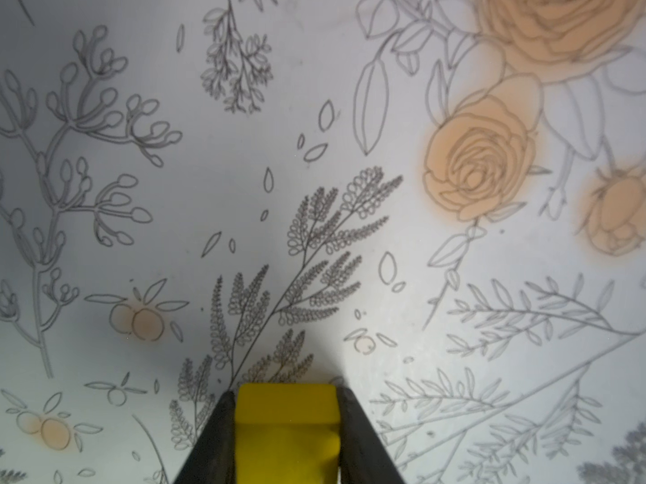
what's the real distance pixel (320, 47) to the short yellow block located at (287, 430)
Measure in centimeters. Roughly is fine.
9
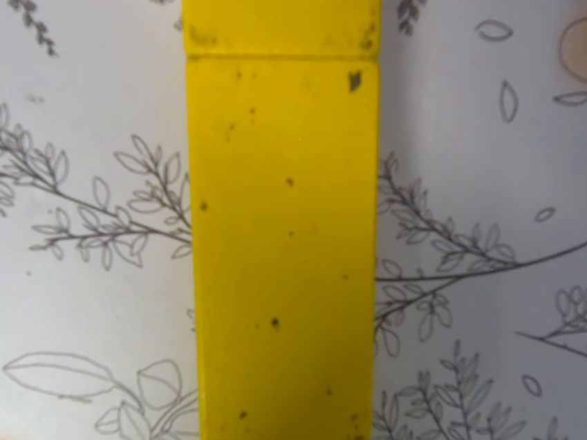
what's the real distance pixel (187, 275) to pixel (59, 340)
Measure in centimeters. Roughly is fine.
3
